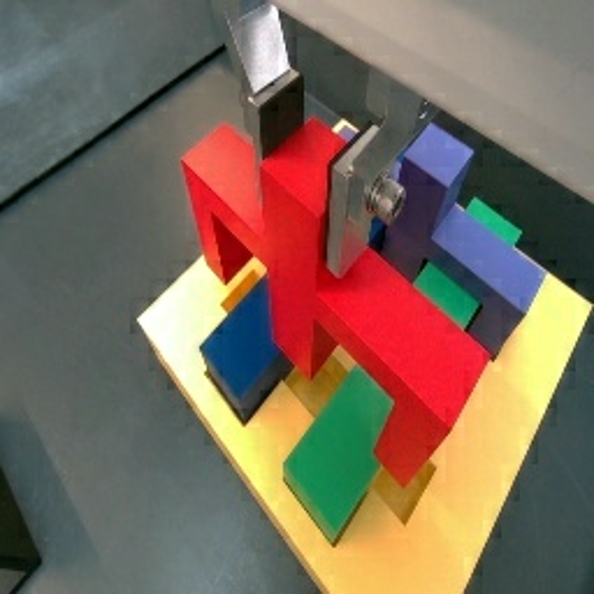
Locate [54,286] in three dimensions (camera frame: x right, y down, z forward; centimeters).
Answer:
(-22.0, -0.7, 33.5)

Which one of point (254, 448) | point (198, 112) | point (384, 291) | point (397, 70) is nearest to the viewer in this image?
point (397, 70)

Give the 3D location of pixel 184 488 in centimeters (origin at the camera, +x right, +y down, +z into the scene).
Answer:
(-7.6, 10.4, 26.0)

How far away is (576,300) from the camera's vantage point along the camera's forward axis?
257mm

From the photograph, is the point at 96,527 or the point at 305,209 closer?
the point at 305,209

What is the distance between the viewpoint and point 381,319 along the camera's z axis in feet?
0.479

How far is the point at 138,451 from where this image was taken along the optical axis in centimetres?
27.1

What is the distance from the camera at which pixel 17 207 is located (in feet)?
1.237

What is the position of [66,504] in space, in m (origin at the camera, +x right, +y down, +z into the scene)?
(-0.161, 0.112, 0.257)

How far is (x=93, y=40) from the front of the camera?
0.410m

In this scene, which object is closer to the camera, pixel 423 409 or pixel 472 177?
pixel 423 409

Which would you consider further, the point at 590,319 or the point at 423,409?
the point at 590,319

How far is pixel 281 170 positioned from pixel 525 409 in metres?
0.196

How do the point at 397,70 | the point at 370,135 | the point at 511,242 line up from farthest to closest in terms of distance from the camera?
the point at 511,242 > the point at 370,135 > the point at 397,70

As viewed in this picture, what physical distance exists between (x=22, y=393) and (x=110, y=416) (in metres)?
0.078

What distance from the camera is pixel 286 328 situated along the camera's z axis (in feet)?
0.632

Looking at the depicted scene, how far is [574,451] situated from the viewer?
26.6 cm

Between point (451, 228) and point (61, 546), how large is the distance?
0.307 metres

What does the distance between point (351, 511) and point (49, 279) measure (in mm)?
316

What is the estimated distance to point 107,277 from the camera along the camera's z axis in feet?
1.107

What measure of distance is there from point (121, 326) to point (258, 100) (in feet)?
0.801

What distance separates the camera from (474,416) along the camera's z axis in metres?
0.224

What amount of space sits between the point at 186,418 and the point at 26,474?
0.391 ft
